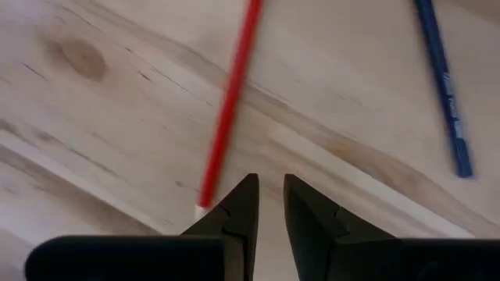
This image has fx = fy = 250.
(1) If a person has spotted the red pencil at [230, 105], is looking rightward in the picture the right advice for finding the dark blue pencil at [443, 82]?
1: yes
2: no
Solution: 1
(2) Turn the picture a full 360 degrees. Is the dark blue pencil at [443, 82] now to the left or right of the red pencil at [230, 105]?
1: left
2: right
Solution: 2
